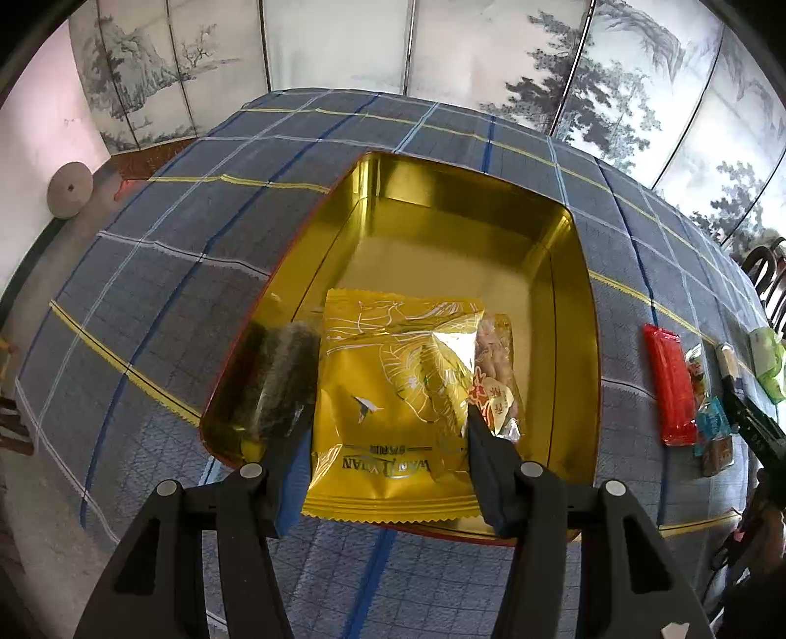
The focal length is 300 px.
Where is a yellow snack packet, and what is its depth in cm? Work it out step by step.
Pixel: (397, 358)
Endpoints: (316, 402), (466, 414)
Size in the image = √((466 - 316)² + (414 - 402)²) = 150 px
Real size ≈ 5.3 cm
Depth = focal length × real size / size in the image = 300 × 5.3 / 150 = 10.6 cm
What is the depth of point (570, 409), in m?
0.15
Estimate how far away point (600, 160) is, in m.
0.40
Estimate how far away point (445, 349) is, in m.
0.12
